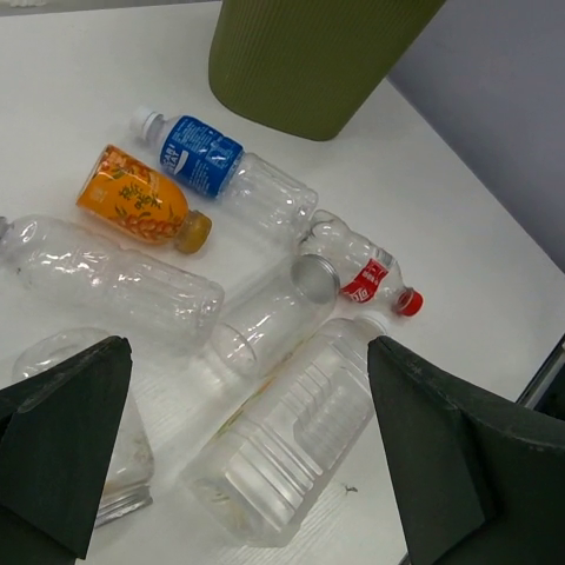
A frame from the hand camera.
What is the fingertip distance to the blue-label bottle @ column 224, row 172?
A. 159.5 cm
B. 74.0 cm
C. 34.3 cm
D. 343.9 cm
C
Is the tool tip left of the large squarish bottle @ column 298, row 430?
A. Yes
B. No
A
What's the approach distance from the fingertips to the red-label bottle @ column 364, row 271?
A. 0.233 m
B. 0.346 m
A
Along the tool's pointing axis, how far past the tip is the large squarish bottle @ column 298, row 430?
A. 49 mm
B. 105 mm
A
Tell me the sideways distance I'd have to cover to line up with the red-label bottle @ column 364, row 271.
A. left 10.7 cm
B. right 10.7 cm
B
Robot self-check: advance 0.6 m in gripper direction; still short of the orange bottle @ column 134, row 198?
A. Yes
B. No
B
